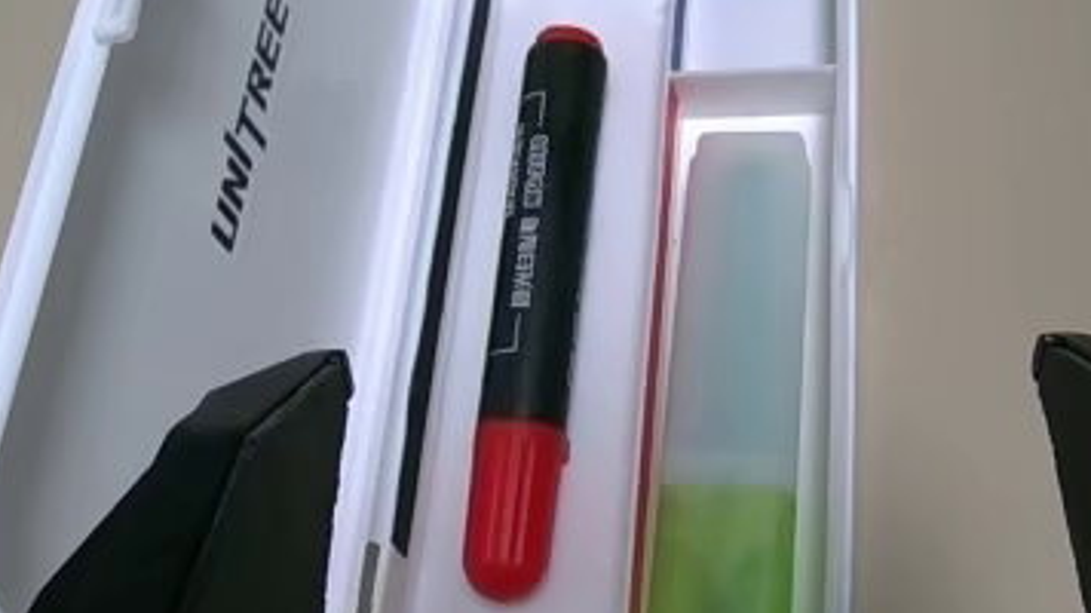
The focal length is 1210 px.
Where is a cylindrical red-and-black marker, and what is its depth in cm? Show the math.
Position in the image: (553, 167)
Opposite edges: (494, 309), (573, 319)
Size in pixels = √((573 - 494)² + (319 - 309)²) = 80 px
True size ≈ 1.6 cm
Distance = focal length · true size / size in pixels = 1210 · 1.6 / 80 = 24.2 cm
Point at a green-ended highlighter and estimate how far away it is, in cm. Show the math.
Position in the image: (721, 550)
Opposite edges: (666, 406), (798, 412)
Size in pixels = √((798 - 666)² + (412 - 406)²) = 132 px
True size ≈ 2.5 cm
Distance = focal length · true size / size in pixels = 1210 · 2.5 / 132 = 22.9 cm
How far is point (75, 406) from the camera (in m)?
0.172
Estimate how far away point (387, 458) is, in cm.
23.5
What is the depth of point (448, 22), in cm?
27.5
